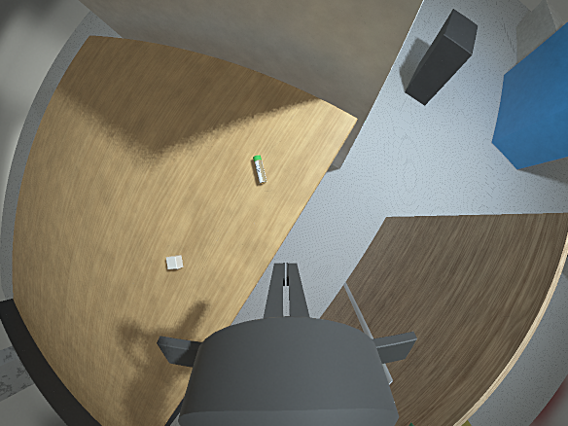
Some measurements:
The camera is separated from the block at <174, 262> by 398 mm.
From the lens, the battery at <260, 169> is about 391 mm away.
The spot at pixel <480, 327> has a depth from the camera of 233 mm.
The distance from the camera to the spot at pixel <87, 339> comes out to 472 mm.
In this image, the depth of the spot at pixel <373, 216> is roughly 1132 mm.
From where the picture was taken, the spot at pixel <77, 247> is about 473 mm away.
